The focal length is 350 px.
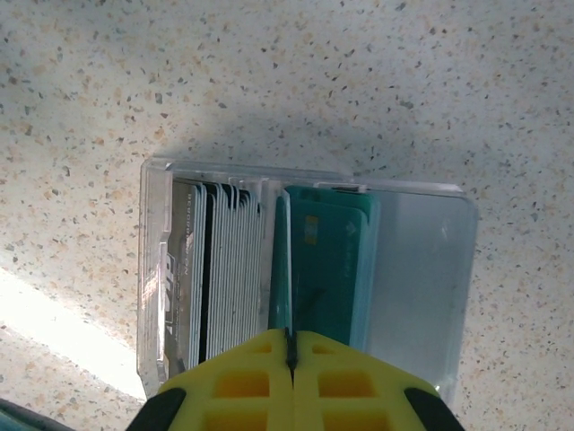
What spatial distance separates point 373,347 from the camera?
11.9cm

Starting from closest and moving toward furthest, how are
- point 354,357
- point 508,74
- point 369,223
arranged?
1. point 354,357
2. point 369,223
3. point 508,74

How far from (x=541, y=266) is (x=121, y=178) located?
235mm

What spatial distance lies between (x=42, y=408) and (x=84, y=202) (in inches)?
3.98

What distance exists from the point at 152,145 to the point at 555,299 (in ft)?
0.799

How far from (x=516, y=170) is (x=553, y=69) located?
0.188 ft

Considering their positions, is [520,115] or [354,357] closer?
[354,357]

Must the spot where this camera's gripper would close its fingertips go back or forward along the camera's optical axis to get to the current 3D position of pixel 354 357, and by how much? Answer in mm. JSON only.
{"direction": "back", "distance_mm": 20}

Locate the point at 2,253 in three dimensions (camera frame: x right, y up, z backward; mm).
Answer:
(-127, -15, -154)

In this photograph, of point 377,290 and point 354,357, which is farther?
point 377,290

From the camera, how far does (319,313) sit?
123mm

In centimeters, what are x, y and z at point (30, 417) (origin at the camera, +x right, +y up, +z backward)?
(-12.3, -9.4, -16.5)

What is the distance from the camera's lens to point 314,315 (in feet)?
0.409

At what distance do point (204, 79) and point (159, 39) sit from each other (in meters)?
0.025

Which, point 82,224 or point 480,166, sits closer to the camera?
point 82,224

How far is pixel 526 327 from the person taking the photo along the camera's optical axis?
209mm

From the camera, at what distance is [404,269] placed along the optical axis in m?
0.115

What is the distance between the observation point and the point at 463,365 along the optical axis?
20.5 centimetres

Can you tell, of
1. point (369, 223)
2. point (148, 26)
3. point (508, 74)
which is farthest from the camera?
point (508, 74)

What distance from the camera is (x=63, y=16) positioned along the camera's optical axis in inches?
5.77

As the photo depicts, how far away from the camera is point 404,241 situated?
11.5 cm

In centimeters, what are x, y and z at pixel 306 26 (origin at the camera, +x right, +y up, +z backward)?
(0.8, 9.1, -16.4)

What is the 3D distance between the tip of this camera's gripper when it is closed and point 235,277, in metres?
0.033

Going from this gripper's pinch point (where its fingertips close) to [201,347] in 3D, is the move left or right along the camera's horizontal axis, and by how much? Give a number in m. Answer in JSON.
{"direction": "left", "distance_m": 0.030}

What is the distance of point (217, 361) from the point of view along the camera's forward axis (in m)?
0.072

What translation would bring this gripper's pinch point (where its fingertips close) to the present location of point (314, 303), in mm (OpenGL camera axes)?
(8, 5, -32)

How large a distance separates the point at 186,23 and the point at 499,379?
0.849ft
